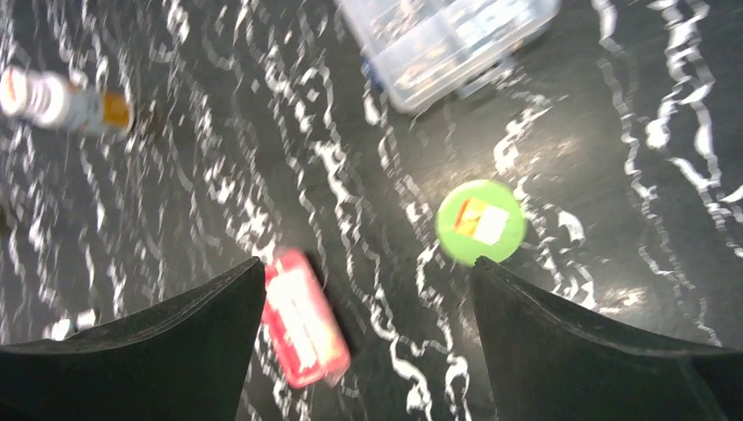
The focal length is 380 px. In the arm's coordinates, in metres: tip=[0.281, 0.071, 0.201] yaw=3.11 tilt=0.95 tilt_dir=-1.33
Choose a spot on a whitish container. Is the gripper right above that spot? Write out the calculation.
Whitish container: at (42, 98)
Spot straight below the gripper: (447, 242)
Gap right in the picture ≈ -0.373 m
Gap up in the picture ≈ 0.141 m
Picture right, in the arm's axes = (cos(yaw), sin(yaw)) = (cos(3.11), sin(3.11)) = (-1.000, 0.032)
Picture up, in the arm's axes = (-sin(yaw), cos(yaw)) = (-0.032, -1.000)
Move = gap right × picture right + gap up × picture up = -0.373 × (-1.000, 0.032) + 0.141 × (-0.032, -1.000) = (0.368, -0.153) m
Target = tip + move = (0.281, 0.071) + (0.368, -0.153) = (0.649, -0.082) m
Length of the move = √(0.368² + (-0.153)²) = 0.399 m
Lined up (within 0.02 m)? 0.399 ≥ 0.02, so no
